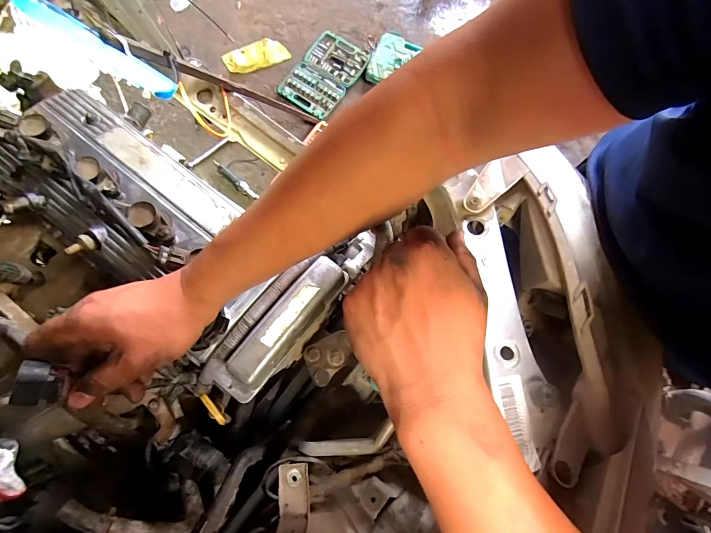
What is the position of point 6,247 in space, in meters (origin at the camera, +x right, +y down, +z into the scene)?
(-0.453, -0.024, 0.464)

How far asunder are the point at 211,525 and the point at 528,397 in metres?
0.33

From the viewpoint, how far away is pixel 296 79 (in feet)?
5.10

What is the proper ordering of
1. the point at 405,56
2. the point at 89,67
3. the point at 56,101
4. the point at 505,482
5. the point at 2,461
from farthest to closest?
the point at 405,56
the point at 89,67
the point at 56,101
the point at 2,461
the point at 505,482

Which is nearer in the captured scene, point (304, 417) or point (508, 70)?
point (508, 70)

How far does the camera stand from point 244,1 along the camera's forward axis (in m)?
1.64

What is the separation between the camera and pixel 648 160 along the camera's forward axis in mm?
266

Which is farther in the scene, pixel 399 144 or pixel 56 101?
pixel 56 101

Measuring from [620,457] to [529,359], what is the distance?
0.10m

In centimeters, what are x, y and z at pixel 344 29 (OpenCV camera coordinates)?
(-5.1, -112.5, 169.7)

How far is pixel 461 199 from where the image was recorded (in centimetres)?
40.8

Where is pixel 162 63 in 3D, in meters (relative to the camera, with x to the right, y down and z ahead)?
(-0.402, -0.423, 0.744)

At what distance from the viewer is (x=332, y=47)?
1.59m

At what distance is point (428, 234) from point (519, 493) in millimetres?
168

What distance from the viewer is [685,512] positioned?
1.17m

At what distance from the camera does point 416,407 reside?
0.22 m

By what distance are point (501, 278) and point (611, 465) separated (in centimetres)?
17.6

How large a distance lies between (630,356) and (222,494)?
424 millimetres

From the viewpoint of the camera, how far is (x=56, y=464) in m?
0.52

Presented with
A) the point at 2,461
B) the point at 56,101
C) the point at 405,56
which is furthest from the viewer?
the point at 405,56

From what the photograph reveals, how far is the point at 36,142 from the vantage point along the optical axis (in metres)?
0.38

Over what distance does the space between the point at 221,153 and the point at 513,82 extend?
1430mm

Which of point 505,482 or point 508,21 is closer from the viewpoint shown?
point 505,482
